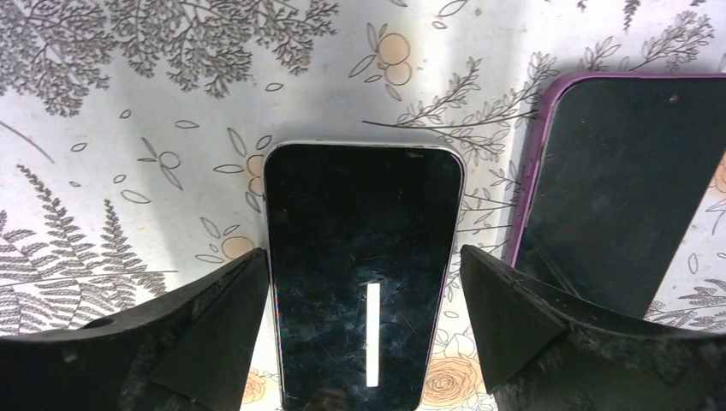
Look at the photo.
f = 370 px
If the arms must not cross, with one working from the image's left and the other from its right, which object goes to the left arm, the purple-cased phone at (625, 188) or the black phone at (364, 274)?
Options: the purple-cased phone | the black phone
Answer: the black phone
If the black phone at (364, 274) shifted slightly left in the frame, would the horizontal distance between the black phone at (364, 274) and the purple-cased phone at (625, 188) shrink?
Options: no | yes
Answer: no
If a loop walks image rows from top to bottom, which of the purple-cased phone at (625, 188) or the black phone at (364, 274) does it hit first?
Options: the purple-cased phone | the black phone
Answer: the purple-cased phone
